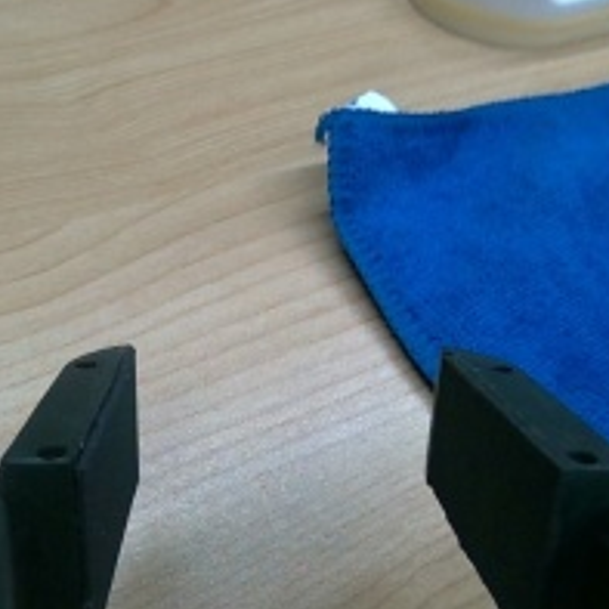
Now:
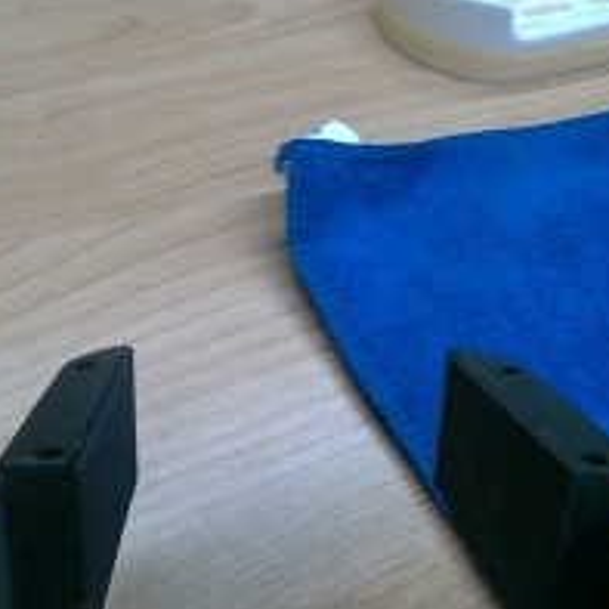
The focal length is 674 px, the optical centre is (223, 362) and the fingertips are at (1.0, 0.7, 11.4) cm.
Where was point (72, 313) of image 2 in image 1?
[119, 289]
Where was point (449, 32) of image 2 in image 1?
out of view
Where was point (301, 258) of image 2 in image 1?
[345, 228]
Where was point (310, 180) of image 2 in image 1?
[352, 150]
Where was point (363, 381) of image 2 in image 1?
[412, 349]
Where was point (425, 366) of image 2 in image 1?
[474, 332]
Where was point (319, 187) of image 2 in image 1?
[361, 156]
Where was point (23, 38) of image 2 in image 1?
[55, 20]
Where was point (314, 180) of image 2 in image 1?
[356, 149]
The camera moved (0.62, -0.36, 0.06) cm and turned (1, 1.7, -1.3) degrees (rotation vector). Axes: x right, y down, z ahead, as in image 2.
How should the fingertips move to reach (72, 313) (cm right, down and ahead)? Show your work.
Match in image 1: (119, 289)
Lens distortion: small
With the camera's turn undone = (119, 289) rotated by (-1, -1.7, 1.3) degrees = (100, 298)
Shift in x = 100 - 72 = 28 px
Pixels from centre = 100 - 223 = -123 px
Depth = (focal length · move right - pixels from centre · move ahead) / shift = (674 · 0.62 - (-123) · 0.06) / 28 = (417.88 - (-7.38)) / 28 = 425.26 / 28 = 15.2 cm
Right of the camera = (x - centre x) · depth / focal length = (72 - 223) · 15.2 / 674 = -3.4 cm
Down from the camera = (y - centre y) · depth / focal length = (313 - 362) · 15.2 / 674 = -1.1 cm
Offset = (right, down, depth) - fingertips = (-3.4, -1.1, 15.2) - (1.0, 0.7, 11.4) = (-4.4, -1.8, 3.8) cm
Between the fingers? no
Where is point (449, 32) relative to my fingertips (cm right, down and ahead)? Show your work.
Match in image 1: out of view, so can't triangulate
Estimated depth ≈ 21.6 cm
Right of the camera = (x - centre x) · depth / focal length = (449 - 223) · 21.6 / 674 = 7.2 cm
Down from the camera = (y - centre y) · depth / focal length = (32 - 362) · 21.6 / 674 = -10.6 cm
Offset = (right, down, depth) - fingertips = (7.2, -10.6, 21.6) - (1.0, 0.7, 11.4) = (6.2, -11.3, 10.2) cm
Between the fingers? no
